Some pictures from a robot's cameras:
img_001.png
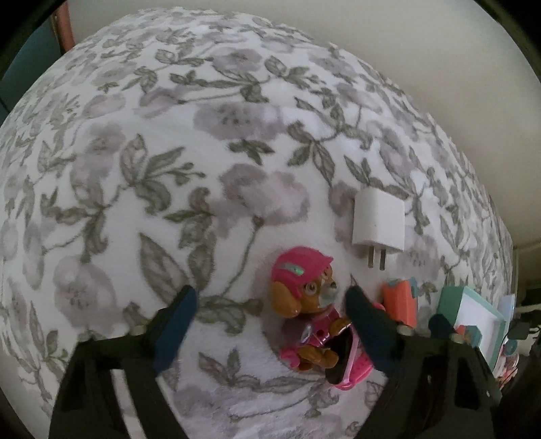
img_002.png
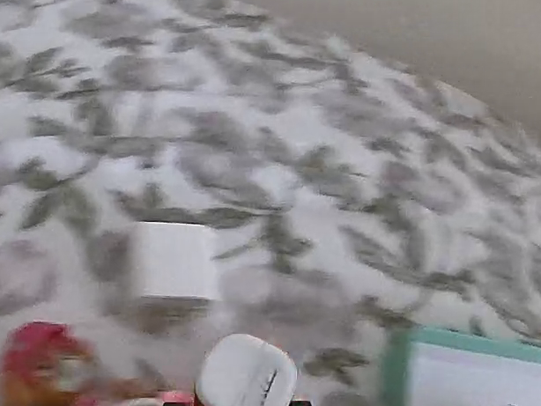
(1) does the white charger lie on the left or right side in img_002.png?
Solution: left
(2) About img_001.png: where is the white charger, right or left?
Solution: right
